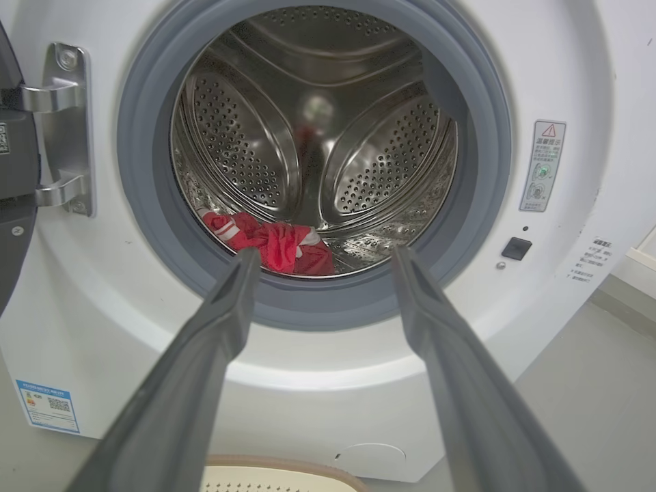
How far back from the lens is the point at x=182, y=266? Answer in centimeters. 34.2
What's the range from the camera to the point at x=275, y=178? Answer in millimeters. 733
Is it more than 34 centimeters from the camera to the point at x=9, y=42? No
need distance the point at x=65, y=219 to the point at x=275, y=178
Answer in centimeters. 46.0
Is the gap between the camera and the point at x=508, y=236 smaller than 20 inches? Yes
